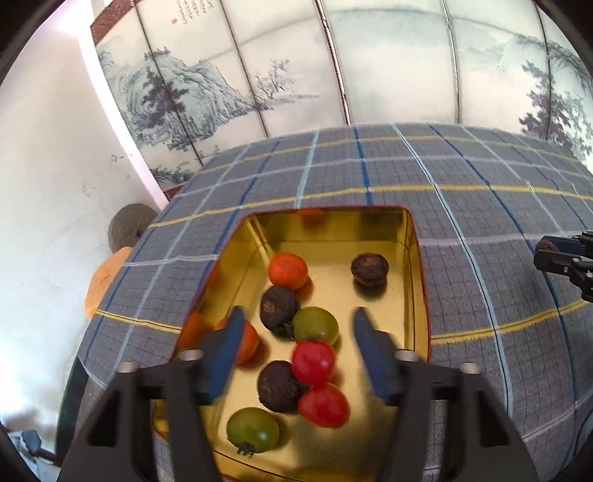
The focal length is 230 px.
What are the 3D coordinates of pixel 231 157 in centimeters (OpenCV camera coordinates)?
(-18.2, -25.9, 57.6)

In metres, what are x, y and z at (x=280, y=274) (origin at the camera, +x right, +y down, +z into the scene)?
(-0.015, 0.022, 0.205)

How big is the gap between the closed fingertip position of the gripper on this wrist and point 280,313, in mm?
54

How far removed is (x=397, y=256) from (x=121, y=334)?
1.207 ft

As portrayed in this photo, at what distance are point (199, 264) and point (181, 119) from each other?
1270 mm

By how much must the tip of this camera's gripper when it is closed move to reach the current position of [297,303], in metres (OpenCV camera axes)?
(0.000, 0.009, 0.056)

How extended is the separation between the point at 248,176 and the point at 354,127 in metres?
0.316

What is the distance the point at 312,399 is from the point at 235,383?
0.081 meters

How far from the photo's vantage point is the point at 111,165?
3.699 feet

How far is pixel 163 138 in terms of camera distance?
1.183 metres

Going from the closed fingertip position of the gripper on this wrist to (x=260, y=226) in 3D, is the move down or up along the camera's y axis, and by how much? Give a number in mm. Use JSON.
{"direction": "up", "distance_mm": 63}

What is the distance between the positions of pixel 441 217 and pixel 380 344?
8.90 inches

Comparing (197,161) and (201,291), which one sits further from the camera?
(197,161)

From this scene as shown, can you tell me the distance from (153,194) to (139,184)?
161mm

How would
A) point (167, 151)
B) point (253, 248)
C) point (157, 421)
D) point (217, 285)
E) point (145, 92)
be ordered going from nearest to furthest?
1. point (157, 421)
2. point (217, 285)
3. point (253, 248)
4. point (145, 92)
5. point (167, 151)

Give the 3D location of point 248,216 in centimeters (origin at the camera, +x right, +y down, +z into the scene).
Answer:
(-5.4, -3.8, 24.4)

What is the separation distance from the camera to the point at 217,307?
0.203m

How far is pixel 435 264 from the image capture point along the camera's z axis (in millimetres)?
198

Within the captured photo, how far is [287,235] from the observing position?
25.9cm

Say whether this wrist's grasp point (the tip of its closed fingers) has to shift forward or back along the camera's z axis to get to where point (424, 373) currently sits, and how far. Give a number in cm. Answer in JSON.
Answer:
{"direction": "back", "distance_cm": 6.7}

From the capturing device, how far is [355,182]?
13.12 inches

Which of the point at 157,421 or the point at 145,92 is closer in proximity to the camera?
the point at 157,421

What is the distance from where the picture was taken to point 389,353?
79mm

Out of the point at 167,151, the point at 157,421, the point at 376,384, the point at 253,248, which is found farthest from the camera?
the point at 167,151

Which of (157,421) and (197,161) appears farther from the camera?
(197,161)

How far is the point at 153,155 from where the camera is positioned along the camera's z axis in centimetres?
128.4

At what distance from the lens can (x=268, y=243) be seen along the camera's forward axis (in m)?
0.272
